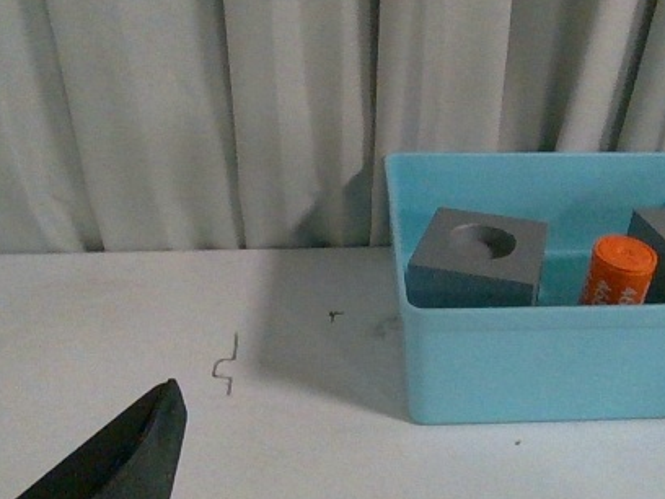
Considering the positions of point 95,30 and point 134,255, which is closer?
point 95,30

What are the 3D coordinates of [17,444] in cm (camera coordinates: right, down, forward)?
(-20.7, 12.8, 43.9)

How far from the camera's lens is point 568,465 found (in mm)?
403

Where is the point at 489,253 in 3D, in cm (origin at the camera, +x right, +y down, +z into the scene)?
(11.6, 0.3, 47.5)

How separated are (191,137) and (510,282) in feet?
0.99

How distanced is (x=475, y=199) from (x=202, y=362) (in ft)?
0.92

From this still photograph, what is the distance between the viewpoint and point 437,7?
0.50 metres

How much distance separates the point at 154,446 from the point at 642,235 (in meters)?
0.50

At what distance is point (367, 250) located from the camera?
63.5cm

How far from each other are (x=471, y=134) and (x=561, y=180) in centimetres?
9.6

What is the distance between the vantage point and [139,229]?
627 mm

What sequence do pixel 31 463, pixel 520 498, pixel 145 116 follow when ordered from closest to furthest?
pixel 520 498 < pixel 31 463 < pixel 145 116

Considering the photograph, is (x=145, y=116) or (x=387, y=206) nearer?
(x=145, y=116)

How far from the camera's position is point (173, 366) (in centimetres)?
49.9

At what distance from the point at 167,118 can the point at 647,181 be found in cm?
43.6

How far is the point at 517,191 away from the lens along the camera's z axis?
0.59m

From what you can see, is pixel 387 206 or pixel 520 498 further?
pixel 387 206

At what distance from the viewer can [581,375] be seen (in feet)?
1.33

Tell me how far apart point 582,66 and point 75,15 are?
410 mm

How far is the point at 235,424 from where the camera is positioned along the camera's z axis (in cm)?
44.5

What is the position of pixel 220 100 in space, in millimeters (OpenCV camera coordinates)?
(-93, -126, 555)

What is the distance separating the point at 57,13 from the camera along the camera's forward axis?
50.9cm

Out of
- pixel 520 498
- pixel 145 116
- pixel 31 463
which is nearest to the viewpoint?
pixel 520 498
